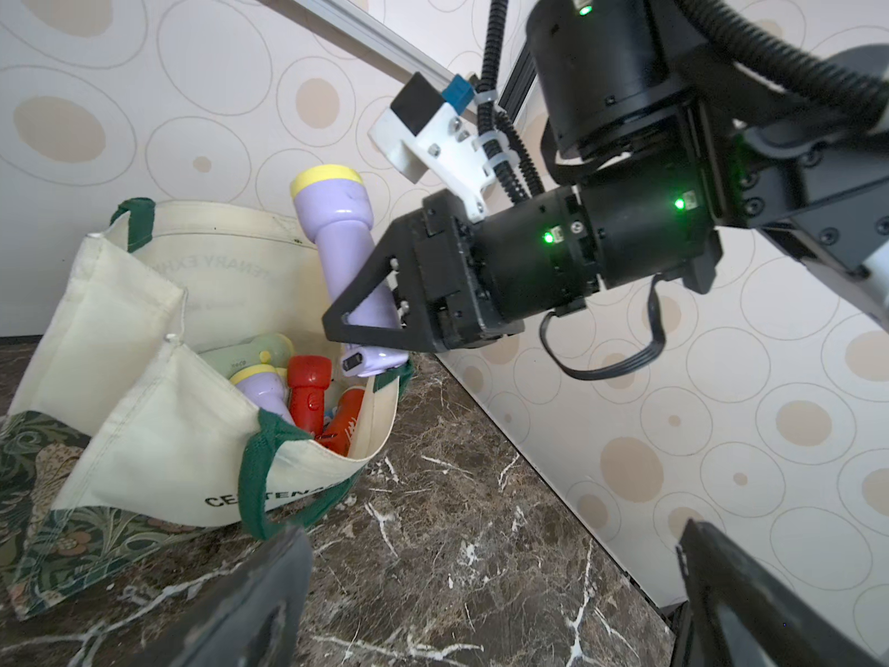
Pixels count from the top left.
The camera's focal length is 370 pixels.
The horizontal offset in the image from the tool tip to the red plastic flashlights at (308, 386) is 201 millimeters left.
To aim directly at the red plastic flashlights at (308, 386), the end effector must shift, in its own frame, down.
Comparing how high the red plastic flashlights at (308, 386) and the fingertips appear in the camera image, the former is higher.
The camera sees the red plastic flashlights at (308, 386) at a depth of 403 millimeters.
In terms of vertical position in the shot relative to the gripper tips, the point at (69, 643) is further down.
